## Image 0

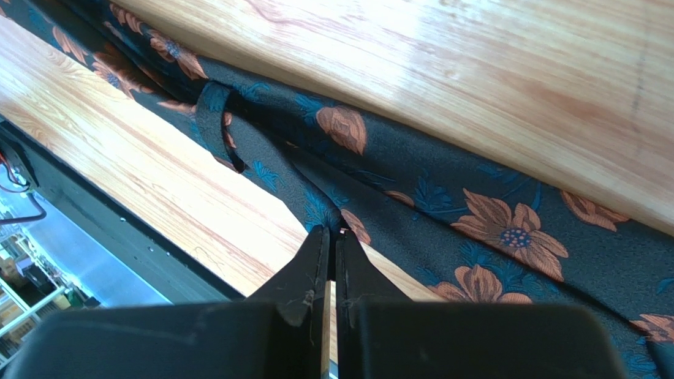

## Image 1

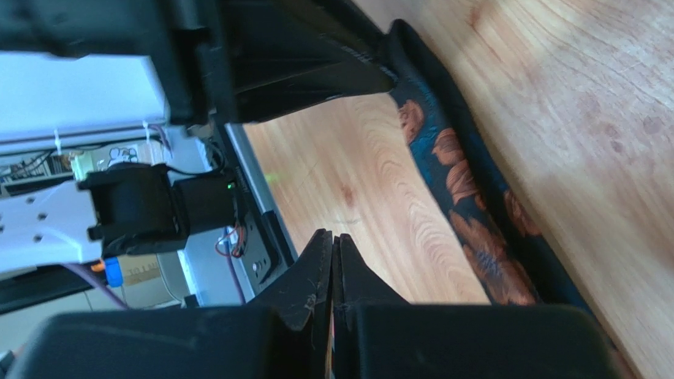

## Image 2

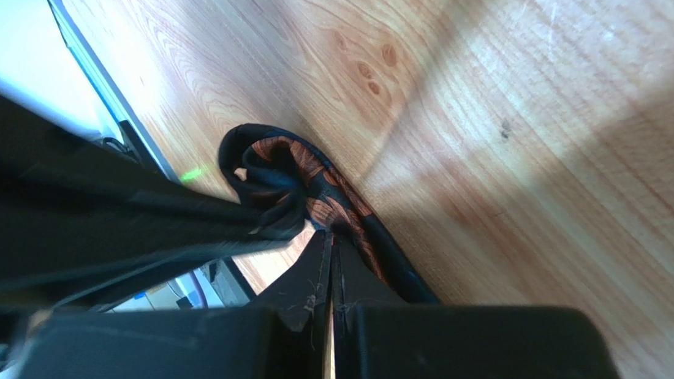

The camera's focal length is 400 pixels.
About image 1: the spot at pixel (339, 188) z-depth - 11.2 in.
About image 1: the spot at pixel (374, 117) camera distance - 9.2 in.
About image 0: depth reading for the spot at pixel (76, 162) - 15.9 in.
